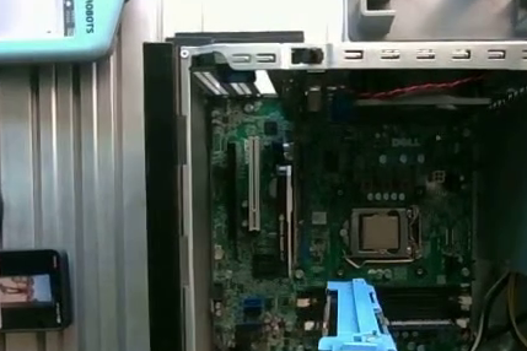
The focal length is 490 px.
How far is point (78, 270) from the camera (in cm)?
46.9
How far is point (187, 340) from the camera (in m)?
0.305
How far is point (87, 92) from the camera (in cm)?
46.1
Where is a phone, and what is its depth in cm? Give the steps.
Pixel: (1, 290)
Edge pixels: (1, 250), (4, 331)
Apparent size = √((4 - 1)² + (331 - 250)²) = 81 px
True size ≈ 7.8 cm
Distance = focal length × true size / apparent size = 490 × 7.8 / 81 = 47.2 cm
